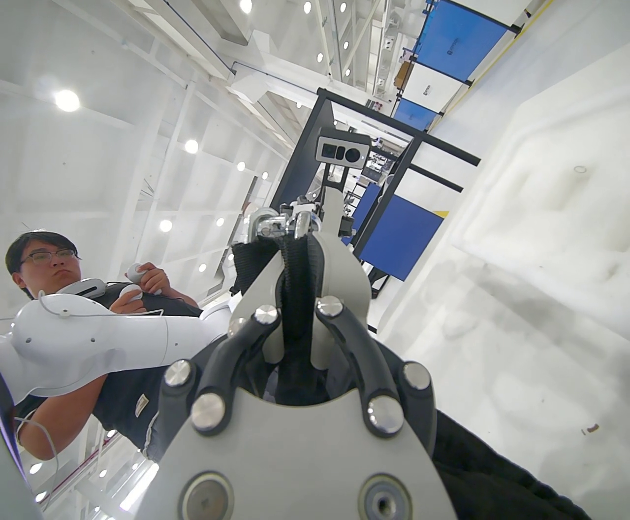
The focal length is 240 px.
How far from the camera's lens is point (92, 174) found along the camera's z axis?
2.76 m

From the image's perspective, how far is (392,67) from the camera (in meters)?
5.08

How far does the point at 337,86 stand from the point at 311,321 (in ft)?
14.78

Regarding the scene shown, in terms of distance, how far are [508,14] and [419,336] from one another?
11.196 feet

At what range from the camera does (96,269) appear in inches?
126.99

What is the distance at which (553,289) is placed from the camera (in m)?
0.18

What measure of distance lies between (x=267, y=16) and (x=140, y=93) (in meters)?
2.45

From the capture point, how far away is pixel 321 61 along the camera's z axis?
15.432 ft

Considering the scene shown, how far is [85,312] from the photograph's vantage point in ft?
1.05

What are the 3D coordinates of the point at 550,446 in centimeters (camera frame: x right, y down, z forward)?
(17.2, 14.7, 15.0)

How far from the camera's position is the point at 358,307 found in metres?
0.10

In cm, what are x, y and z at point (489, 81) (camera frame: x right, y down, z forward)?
(200.7, -190.8, 258.4)

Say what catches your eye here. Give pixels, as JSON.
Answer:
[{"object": "black sleeved chain", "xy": [295, 280]}]

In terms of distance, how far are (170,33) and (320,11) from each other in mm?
2450

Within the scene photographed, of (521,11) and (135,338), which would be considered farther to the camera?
(521,11)

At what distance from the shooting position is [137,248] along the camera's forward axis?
370.8 centimetres

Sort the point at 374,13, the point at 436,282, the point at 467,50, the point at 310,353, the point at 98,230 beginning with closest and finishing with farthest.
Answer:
the point at 310,353 < the point at 436,282 < the point at 467,50 < the point at 98,230 < the point at 374,13

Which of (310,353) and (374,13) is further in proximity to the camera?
(374,13)
